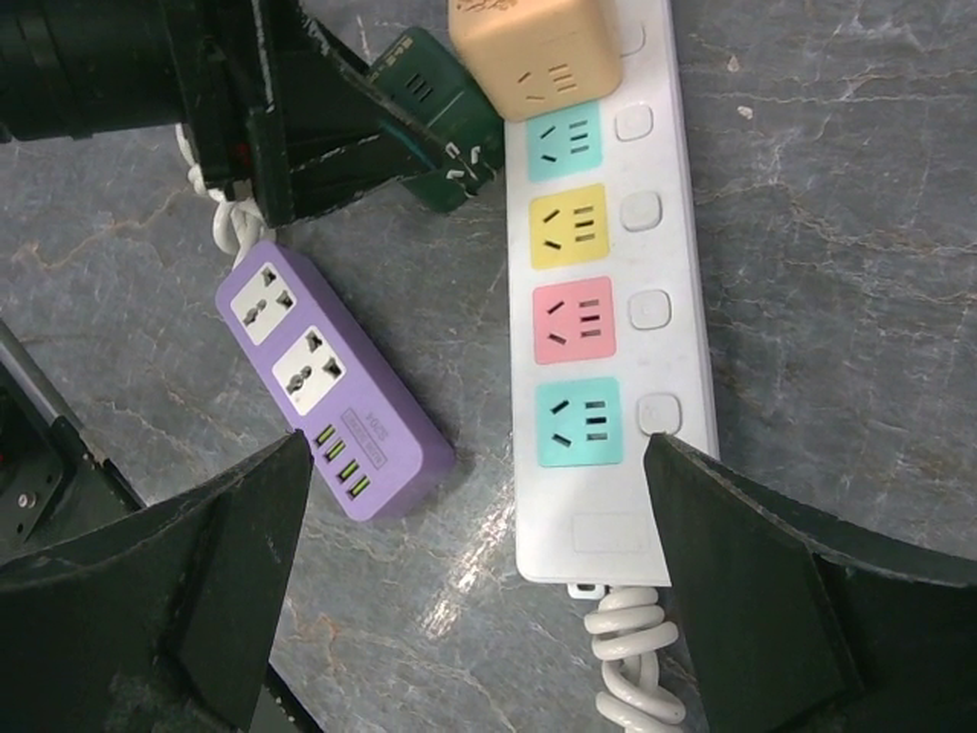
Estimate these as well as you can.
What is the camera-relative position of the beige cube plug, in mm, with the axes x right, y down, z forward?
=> [22, -121, 232]
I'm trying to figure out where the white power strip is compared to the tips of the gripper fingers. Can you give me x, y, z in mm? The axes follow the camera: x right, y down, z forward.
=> [51, -19, 84]
